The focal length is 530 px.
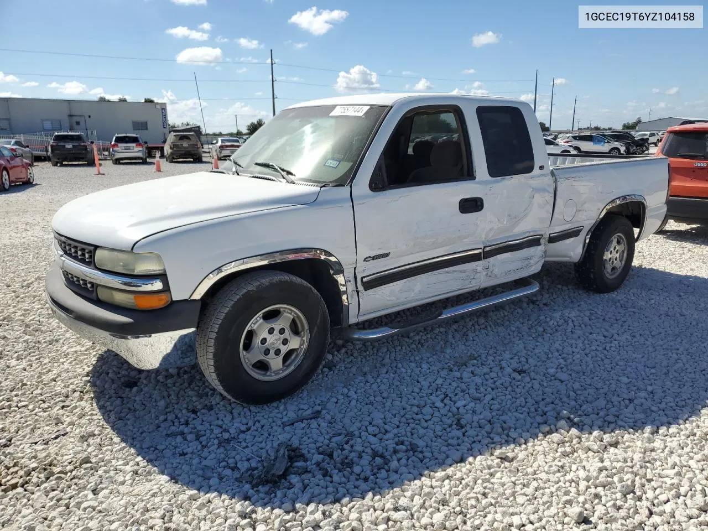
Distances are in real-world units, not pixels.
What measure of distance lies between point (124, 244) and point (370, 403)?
1.78 metres

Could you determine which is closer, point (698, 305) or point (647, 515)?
point (647, 515)

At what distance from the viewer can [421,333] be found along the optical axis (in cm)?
449

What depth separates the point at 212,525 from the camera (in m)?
2.42

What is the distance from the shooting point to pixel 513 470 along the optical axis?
9.15 ft

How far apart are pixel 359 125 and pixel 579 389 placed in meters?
2.37

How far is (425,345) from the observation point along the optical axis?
4289 millimetres

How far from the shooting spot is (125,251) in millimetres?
2885

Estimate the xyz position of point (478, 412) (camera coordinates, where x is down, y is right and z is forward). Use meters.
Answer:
(0.93, 0.78, 3.34)

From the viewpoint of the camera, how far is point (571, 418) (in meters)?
3.25

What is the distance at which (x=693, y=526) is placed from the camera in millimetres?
2395

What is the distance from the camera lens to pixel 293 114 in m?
4.42

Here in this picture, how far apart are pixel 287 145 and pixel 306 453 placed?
7.42 feet

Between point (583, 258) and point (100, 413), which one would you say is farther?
point (583, 258)

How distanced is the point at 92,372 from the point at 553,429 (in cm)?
314

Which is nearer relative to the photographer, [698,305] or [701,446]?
[701,446]

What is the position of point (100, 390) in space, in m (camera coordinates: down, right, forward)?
(0.85, -1.71, 3.58)

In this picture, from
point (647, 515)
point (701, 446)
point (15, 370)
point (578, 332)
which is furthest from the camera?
point (578, 332)

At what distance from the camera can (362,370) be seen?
12.8 feet

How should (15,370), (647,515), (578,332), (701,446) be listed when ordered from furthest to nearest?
(578,332) > (15,370) > (701,446) > (647,515)

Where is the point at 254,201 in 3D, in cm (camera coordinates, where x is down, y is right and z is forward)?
(-39, -61, 322)

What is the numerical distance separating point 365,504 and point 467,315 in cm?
254

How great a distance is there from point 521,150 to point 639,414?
86.9 inches
